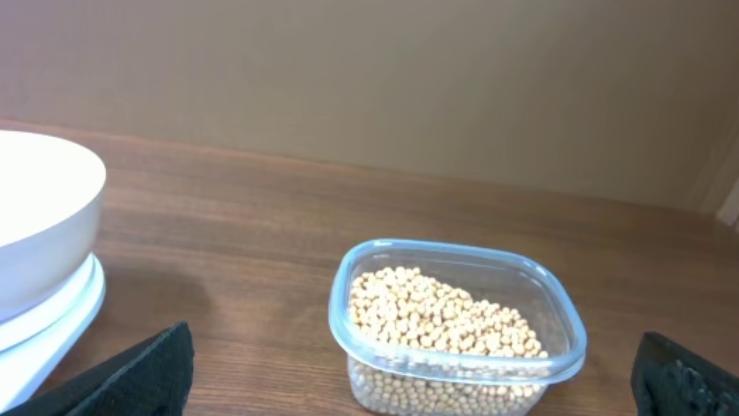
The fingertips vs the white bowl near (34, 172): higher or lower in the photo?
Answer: lower
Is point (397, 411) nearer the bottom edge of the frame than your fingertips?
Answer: yes
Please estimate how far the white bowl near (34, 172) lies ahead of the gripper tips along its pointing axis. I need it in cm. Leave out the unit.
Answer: 22.5
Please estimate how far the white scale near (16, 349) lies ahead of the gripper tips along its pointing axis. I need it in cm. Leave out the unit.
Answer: 12.2
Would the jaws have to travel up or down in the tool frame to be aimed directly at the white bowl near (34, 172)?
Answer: down
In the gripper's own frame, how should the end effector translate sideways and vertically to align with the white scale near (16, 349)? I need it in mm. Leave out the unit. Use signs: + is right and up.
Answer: [-227, -121]
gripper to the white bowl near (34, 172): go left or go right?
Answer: left
